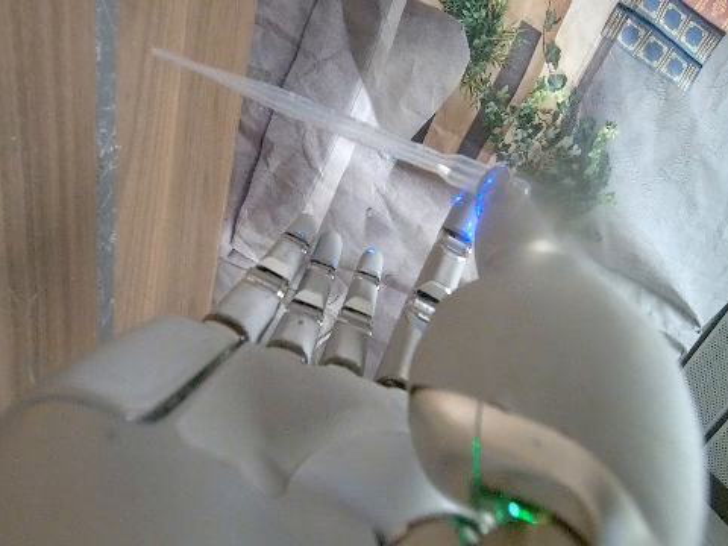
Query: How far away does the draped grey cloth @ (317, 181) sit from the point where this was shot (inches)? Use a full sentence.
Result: The draped grey cloth @ (317, 181) appears at a camera distance of 19.2 in.
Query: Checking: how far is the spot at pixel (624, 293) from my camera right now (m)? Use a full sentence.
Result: The spot at pixel (624, 293) has a depth from the camera of 0.582 m.
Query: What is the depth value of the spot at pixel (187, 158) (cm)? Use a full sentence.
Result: The estimated depth of the spot at pixel (187, 158) from the camera is 34.4 cm.
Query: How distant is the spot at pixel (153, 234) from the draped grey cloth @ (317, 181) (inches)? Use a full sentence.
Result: The straight-line distance between the draped grey cloth @ (317, 181) and the spot at pixel (153, 234) is 9.1 in.
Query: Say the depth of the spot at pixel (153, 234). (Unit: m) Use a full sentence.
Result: The camera sees the spot at pixel (153, 234) at a depth of 0.319 m.
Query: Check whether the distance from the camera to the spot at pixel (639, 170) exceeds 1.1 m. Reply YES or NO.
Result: NO.
